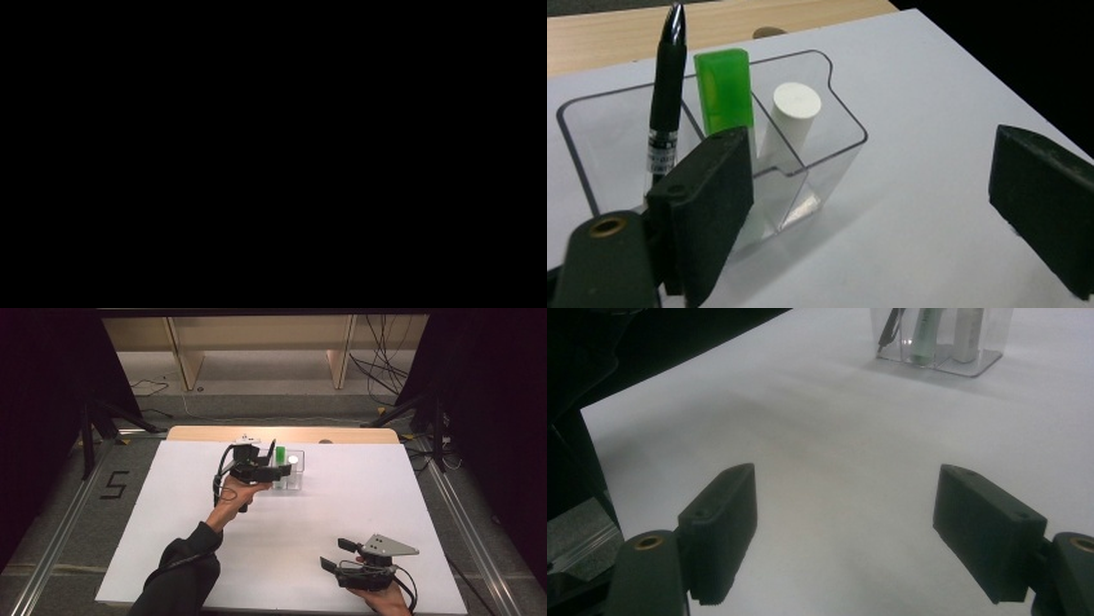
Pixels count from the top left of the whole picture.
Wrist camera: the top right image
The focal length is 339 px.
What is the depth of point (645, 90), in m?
0.149
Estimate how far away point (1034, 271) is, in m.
0.277
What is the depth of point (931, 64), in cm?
43.3
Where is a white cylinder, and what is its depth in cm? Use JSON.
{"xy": [788, 125], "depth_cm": 18.3}
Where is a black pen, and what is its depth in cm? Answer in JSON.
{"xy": [666, 102], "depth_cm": 14.3}
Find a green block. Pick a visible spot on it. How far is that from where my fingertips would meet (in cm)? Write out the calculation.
Where the fingertips would meet: at (874, 143), depth ≈ 11.4 cm
Green block: at (722, 89), depth ≈ 15.4 cm
Forward = object depth - fingertip depth = 15.4 - 11.4 = 4.0 cm
Right of the fingertips ≈ -6.5 cm
Down from the fingertips ≈ -2.2 cm
Distance = √(forward² + right² + down²) = √(4.0² + (-6.5)² + (-2.2)²) = 7.9 cm
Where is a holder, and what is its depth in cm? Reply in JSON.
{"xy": [828, 145], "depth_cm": 21.0}
